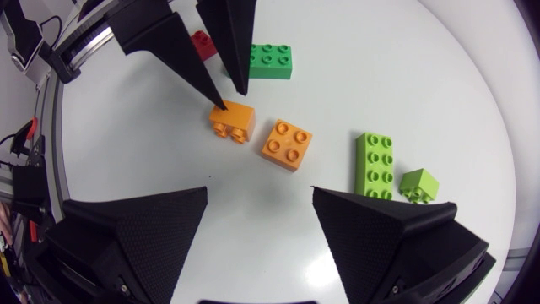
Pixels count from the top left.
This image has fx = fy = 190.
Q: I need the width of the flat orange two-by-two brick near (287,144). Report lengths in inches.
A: Somewhere near 1.2 in.
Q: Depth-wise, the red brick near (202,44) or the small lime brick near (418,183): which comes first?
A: The closer one is the small lime brick.
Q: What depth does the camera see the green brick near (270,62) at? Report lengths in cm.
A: Maybe 17.0 cm.
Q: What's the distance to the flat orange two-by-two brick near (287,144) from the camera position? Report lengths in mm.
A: The camera is 149 mm from the flat orange two-by-two brick near (287,144).
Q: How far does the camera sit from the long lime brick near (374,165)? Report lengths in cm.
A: The camera is 14.4 cm from the long lime brick near (374,165).
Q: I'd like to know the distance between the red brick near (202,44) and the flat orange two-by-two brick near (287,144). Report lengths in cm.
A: Roughly 14.1 cm in a straight line.
